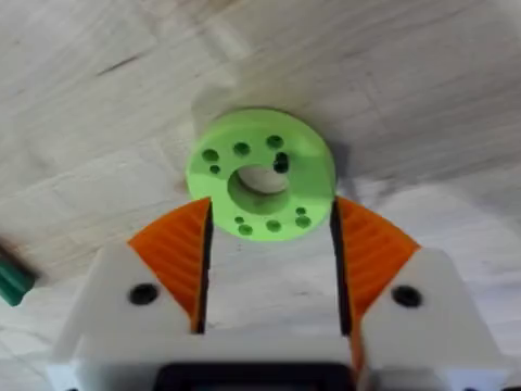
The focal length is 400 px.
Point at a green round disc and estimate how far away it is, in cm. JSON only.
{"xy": [254, 137], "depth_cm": 21.1}
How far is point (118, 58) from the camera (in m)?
0.217
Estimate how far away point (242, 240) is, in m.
0.290
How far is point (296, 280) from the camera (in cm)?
30.9
